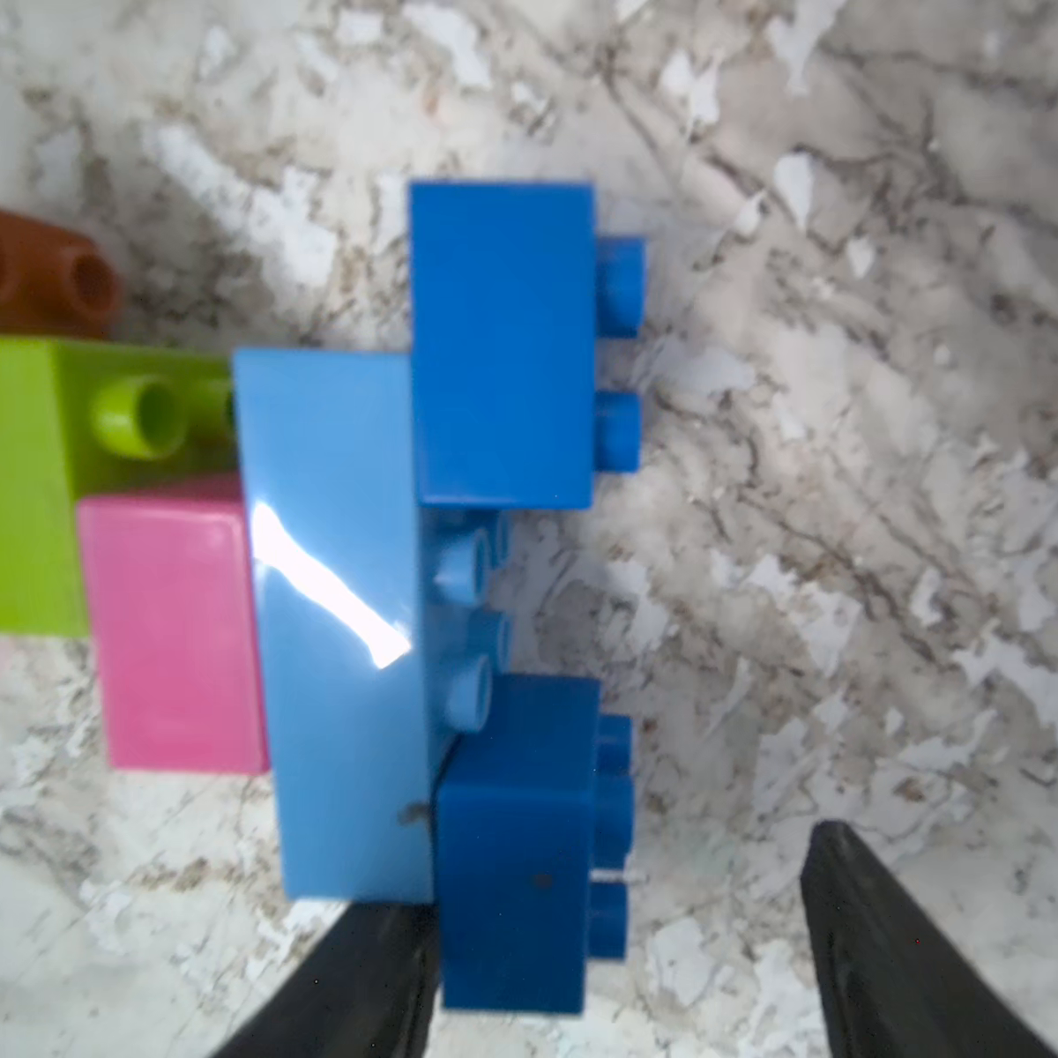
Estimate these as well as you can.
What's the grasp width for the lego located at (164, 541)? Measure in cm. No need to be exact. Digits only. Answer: 2
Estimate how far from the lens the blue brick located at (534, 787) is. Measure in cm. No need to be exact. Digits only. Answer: 7
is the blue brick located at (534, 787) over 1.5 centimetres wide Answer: yes
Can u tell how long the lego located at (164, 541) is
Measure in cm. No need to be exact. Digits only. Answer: 3
